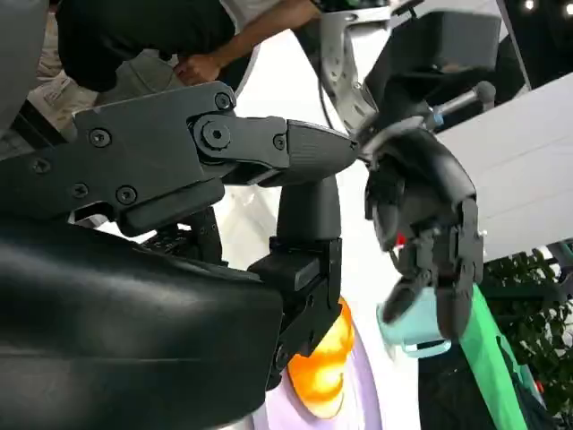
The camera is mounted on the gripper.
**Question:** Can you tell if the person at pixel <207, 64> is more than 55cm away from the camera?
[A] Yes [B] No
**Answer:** [A] Yes

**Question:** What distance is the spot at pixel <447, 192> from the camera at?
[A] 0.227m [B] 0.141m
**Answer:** [A] 0.227m

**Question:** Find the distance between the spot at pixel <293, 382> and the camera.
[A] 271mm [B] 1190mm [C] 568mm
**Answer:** [A] 271mm

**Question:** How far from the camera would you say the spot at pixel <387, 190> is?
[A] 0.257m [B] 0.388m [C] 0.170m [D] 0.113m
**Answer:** [A] 0.257m

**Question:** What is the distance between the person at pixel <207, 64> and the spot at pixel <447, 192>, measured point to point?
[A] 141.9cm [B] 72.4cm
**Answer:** [B] 72.4cm

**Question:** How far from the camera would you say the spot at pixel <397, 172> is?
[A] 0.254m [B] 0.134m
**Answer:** [A] 0.254m

